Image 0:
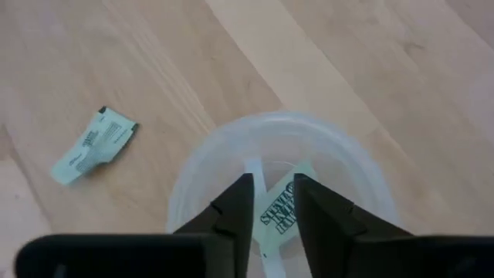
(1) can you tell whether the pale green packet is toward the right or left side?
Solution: left
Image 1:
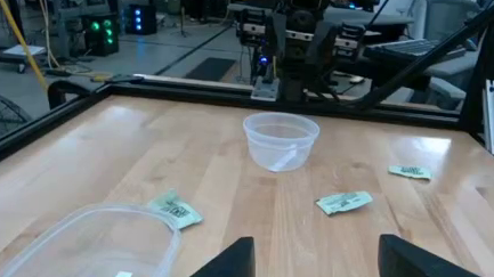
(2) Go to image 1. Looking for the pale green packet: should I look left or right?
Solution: left
